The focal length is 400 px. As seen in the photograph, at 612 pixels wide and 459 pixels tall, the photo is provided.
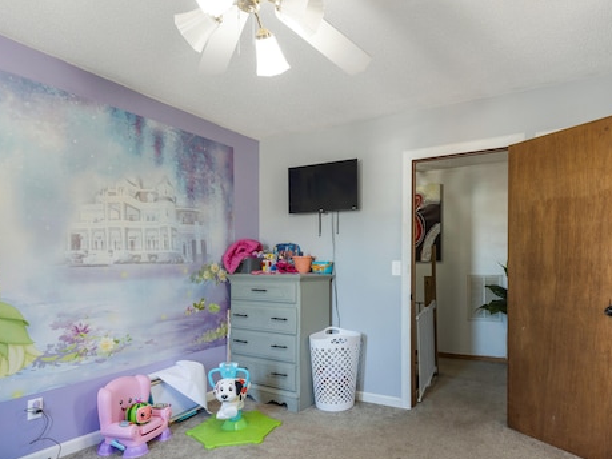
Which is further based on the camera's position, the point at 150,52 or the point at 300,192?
the point at 300,192

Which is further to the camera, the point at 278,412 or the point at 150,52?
the point at 278,412

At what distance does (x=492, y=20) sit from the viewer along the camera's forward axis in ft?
6.12

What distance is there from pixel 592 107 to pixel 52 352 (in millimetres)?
3522

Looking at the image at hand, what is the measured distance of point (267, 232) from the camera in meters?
3.83

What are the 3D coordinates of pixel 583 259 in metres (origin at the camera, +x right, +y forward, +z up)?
(1.58, 2.10, -0.17)

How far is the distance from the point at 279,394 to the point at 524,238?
2.13m

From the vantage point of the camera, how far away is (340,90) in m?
2.75

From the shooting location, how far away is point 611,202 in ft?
6.52

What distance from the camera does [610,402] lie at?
1934 millimetres

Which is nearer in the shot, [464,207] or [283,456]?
[283,456]

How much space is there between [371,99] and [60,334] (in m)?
2.46

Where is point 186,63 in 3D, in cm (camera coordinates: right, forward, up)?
(-68, 250, 96)

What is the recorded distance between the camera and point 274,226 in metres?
3.80

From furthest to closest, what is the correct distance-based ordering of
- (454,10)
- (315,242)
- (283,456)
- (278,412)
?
(315,242), (278,412), (283,456), (454,10)

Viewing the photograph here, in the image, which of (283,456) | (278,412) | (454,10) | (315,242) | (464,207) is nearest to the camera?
(454,10)

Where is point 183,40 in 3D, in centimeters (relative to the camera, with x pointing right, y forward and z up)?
(-63, 225, 98)

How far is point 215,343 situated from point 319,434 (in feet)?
4.05

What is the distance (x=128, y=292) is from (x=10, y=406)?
2.74 ft

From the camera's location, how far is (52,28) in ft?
7.24

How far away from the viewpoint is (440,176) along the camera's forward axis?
4773 millimetres

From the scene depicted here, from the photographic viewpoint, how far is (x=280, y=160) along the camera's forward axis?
12.4 feet

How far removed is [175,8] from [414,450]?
2.64m
